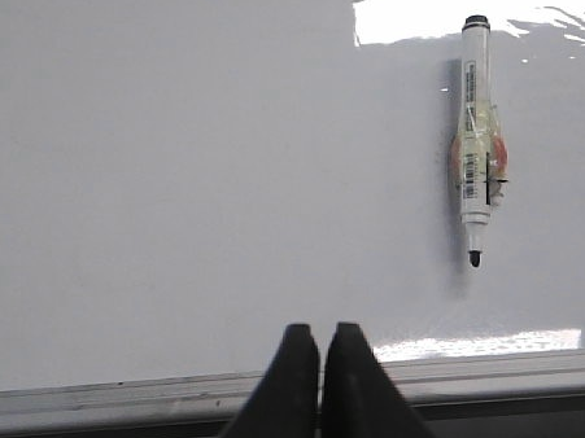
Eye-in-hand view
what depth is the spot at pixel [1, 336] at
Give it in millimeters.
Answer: around 336 mm
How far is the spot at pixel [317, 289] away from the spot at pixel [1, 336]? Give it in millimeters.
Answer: around 160 mm
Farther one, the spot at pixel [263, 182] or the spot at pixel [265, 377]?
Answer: the spot at pixel [263, 182]
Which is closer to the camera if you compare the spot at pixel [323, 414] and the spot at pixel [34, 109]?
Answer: the spot at pixel [323, 414]
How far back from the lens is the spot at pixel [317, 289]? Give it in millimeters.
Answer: around 332 mm
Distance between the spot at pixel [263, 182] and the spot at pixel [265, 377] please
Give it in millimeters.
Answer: around 261 mm
